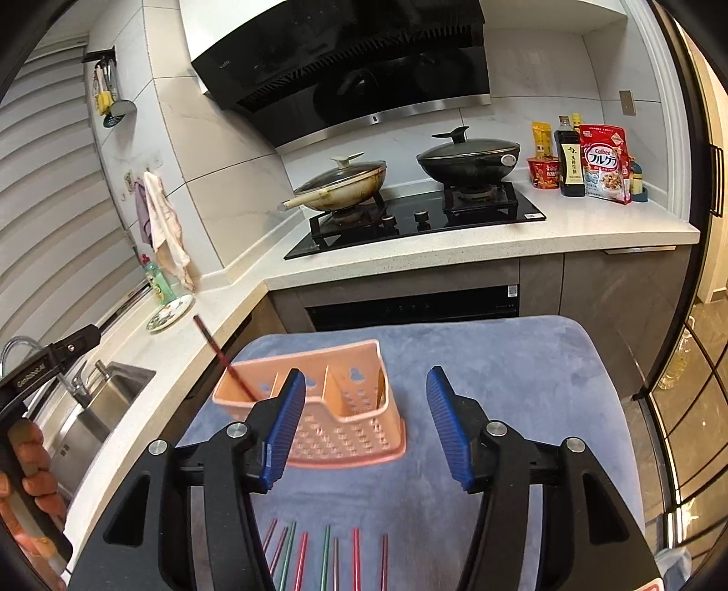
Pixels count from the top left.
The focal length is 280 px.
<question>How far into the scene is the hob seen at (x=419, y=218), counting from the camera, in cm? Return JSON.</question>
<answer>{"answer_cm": 72.9}</answer>
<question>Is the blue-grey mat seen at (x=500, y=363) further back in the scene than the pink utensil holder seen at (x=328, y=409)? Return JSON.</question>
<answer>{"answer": true}</answer>
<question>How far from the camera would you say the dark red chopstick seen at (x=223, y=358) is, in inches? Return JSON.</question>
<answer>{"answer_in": 12.0}</answer>
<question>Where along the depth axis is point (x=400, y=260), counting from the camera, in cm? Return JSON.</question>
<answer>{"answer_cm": 64.8}</answer>
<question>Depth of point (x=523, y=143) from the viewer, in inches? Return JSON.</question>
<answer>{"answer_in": 33.8}</answer>
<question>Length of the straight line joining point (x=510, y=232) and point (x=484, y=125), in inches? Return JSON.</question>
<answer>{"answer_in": 23.9}</answer>
